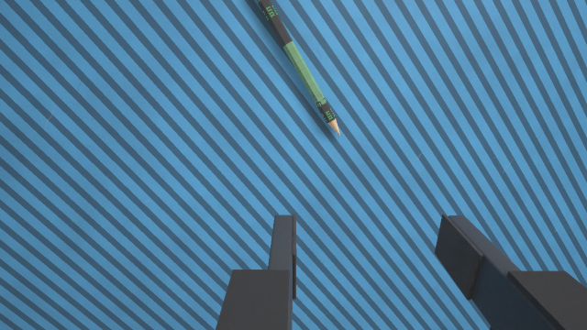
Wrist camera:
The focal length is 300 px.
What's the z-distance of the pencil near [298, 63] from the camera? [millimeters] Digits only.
229
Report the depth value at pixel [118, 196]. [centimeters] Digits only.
24.6
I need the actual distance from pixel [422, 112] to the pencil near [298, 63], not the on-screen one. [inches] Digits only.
4.6
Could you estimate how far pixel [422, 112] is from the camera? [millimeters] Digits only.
257
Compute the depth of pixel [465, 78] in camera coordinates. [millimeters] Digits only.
254
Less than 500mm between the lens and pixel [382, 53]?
Yes.
